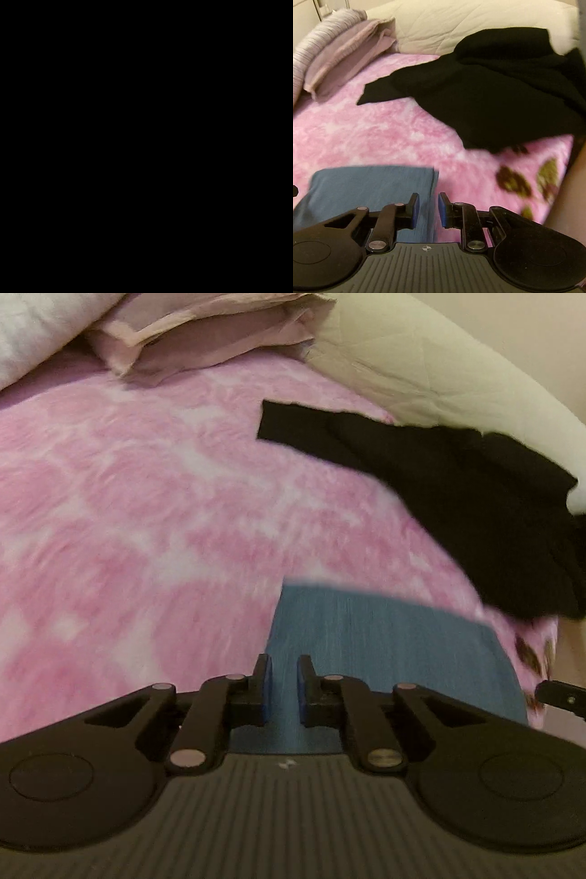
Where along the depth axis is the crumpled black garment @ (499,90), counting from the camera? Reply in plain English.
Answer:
Roughly 0.273 metres.
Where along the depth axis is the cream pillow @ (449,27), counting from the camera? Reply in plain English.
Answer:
Roughly 0.454 metres.
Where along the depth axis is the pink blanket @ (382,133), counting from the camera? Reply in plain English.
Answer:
Roughly 0.352 metres.
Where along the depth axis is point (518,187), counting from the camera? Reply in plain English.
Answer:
Roughly 0.220 metres.
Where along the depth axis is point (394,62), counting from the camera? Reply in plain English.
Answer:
Roughly 0.613 metres.
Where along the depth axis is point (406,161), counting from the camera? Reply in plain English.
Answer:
Roughly 0.288 metres.
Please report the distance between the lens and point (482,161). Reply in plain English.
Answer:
Approximately 0.261 metres.
